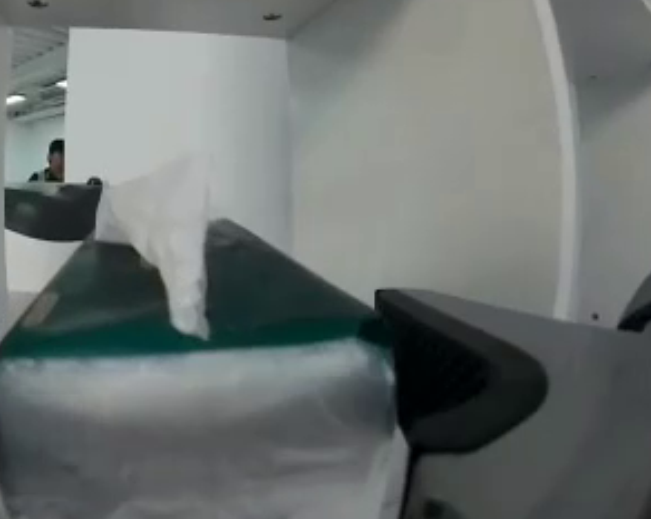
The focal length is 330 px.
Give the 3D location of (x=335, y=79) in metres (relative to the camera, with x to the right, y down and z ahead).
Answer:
(0.014, -0.127, 0.228)

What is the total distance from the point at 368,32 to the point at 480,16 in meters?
0.079

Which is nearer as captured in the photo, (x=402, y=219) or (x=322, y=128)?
(x=402, y=219)

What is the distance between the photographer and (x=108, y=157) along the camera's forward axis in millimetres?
927

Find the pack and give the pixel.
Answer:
[192, 466]

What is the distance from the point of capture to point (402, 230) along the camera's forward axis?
207mm

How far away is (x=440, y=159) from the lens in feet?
0.572

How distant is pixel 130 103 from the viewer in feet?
2.844

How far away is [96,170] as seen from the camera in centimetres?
94.7

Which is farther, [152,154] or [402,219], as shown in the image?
[152,154]

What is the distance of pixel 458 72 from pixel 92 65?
1272mm

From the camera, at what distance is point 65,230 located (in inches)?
24.26

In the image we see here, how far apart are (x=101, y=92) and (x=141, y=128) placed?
0.254 m

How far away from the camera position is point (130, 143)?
0.898 m

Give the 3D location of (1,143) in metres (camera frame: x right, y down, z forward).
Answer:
(-0.237, -0.071, 0.162)

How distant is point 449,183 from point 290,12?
0.178m

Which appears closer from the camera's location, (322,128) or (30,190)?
(322,128)

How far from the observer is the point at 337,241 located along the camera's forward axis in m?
0.265
